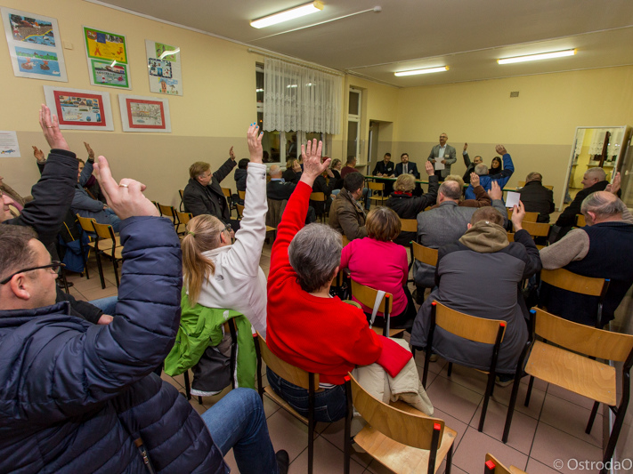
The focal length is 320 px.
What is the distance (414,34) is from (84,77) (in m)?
4.92

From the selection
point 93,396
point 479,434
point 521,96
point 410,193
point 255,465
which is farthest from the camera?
point 521,96

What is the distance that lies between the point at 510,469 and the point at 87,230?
424cm

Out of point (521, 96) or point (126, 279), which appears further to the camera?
point (521, 96)

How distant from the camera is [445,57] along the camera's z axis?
640 cm

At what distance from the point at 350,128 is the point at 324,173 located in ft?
10.2

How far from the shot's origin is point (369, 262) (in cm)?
211

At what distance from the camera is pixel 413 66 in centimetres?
727

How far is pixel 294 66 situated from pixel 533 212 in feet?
17.9

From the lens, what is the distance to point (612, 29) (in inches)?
183

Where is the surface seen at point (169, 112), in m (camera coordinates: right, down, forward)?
(-2.39, -2.04, 5.29)

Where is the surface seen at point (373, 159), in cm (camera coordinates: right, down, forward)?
(194, -262, 1067)

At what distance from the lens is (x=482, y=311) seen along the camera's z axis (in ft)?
5.78

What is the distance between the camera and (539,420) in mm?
1875

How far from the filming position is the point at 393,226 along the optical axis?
83.4 inches

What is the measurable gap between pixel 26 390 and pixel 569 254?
2619mm

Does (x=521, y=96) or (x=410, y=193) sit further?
(x=521, y=96)

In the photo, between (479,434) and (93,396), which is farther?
(479,434)

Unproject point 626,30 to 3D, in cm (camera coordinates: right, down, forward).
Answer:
(472, -314, 467)

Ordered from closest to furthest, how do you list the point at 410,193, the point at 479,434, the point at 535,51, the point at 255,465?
1. the point at 255,465
2. the point at 479,434
3. the point at 410,193
4. the point at 535,51

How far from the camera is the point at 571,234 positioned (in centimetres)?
205

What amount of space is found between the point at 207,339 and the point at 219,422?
46 centimetres

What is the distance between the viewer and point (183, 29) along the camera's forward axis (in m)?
5.18
